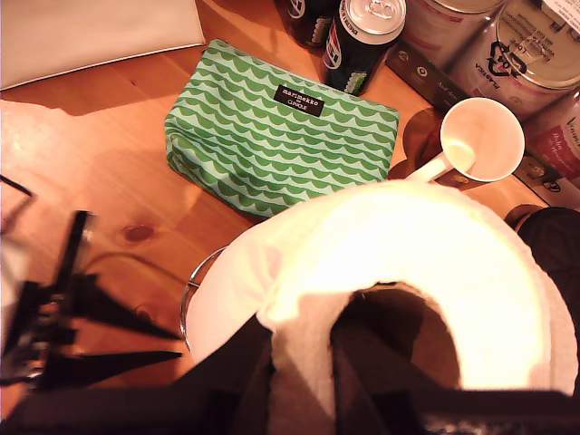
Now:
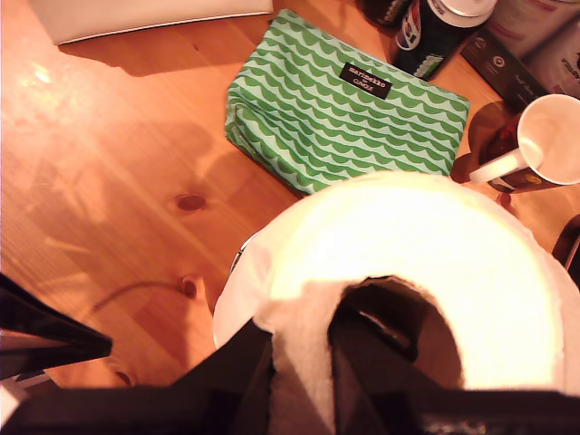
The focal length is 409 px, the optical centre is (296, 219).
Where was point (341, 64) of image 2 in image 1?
[274, 87]
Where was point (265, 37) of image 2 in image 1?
[198, 68]
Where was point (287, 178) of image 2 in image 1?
[230, 200]
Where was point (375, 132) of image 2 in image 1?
[312, 149]
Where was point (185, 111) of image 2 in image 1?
[127, 144]
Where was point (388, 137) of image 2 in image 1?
[324, 152]
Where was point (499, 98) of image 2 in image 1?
[429, 105]
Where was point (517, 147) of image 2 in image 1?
[441, 150]
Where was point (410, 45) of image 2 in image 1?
[334, 64]
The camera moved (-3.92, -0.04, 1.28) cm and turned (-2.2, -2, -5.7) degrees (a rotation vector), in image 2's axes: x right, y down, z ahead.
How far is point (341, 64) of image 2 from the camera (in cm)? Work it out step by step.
Same point in image 1: (274, 87)
Lens distortion: small
Without the rotation = (274, 87) rotated by (2.2, 2, 5.7) degrees = (302, 69)
Disparity in x = 302 - 341 = -39 px
Pixels from centre = 302 - 296 = 6 px
Depth = (focal length · move right - pixels from centre · move ahead) / disparity = (409 · (-3.92) - 6 · 1.28) / (-39) = (-1603.28 - 7.68) / (-39) = -1610.96 / (-39) = 41.3 cm
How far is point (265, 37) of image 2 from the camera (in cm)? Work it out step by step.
Same point in image 1: (198, 68)
Lens distortion: small
Without the rotation = (198, 68) rotated by (2.2, 2, 5.7) degrees = (228, 43)
Disparity in x = 228 - 265 = -37 px
Pixels from centre = 228 - 296 = -68 px
Depth = (focal length · move right - pixels from centre · move ahead) / disparity = (409 · (-3.92) - (-68) · 1.28) / (-37) = (-1603.28 - (-87.04)) / (-37) = -1516.24 / (-37) = 41.0 cm
